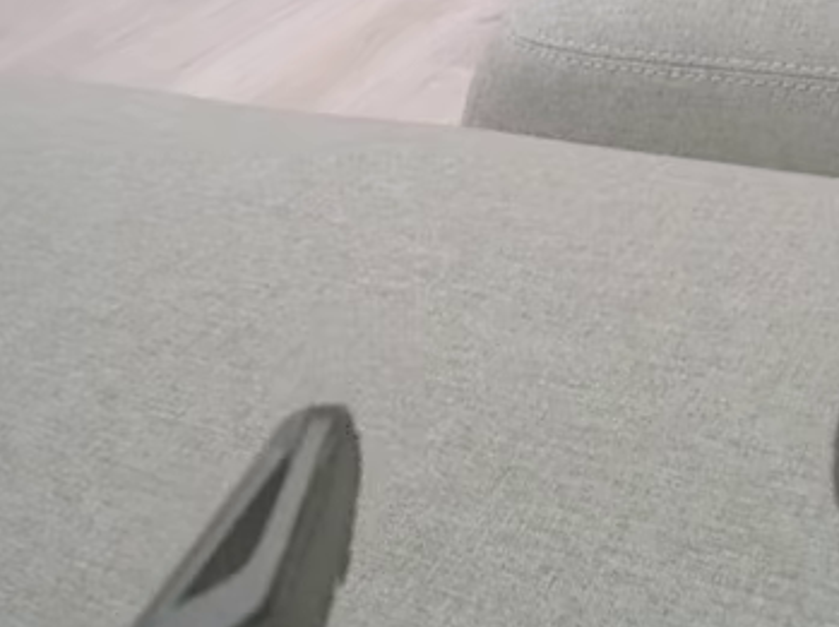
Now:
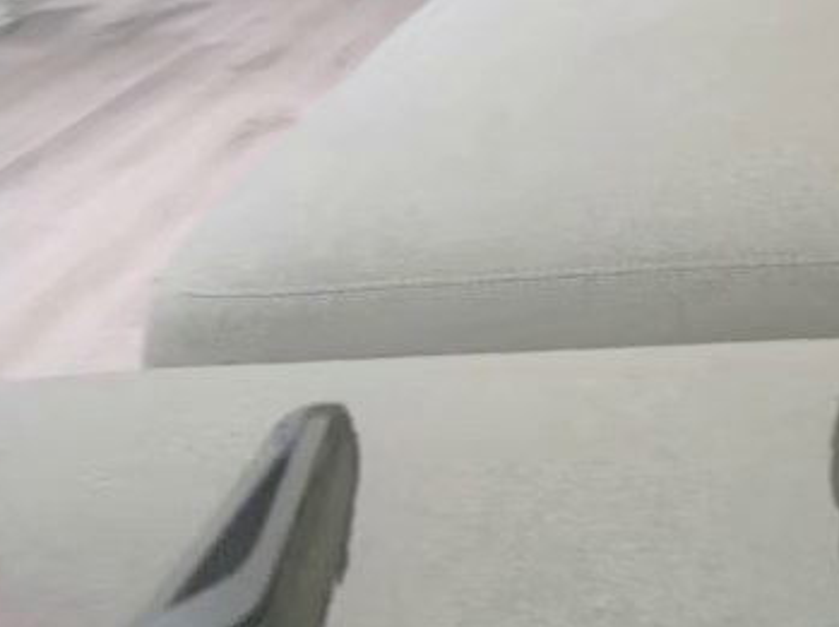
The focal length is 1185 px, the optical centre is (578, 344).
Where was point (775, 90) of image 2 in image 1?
out of view
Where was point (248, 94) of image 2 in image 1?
out of view
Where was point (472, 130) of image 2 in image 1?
out of view
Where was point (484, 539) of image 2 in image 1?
out of view
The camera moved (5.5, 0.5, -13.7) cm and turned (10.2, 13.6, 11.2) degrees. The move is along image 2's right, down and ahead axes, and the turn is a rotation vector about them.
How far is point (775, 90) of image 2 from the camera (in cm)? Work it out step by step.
Match in image 1: out of view, so can't triangulate
Estimated depth ≈ 80.0 cm
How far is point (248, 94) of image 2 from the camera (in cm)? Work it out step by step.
Match in image 1: out of view, so can't triangulate
Estimated depth ≈ 240.9 cm
